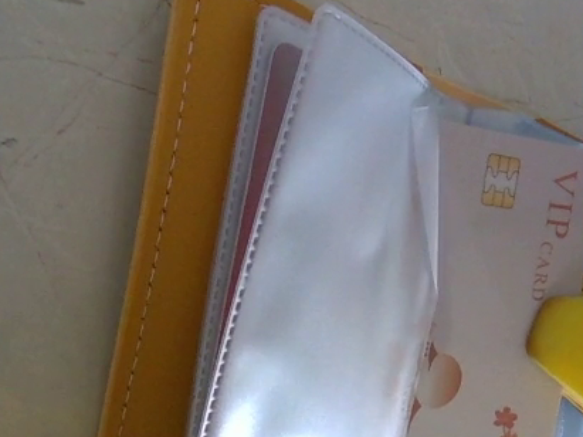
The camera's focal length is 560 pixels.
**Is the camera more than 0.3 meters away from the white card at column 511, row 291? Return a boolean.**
False

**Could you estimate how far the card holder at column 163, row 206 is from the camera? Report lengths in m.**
About 0.091 meters.

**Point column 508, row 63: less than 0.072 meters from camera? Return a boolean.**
False

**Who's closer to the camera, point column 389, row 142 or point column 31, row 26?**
Point column 31, row 26.

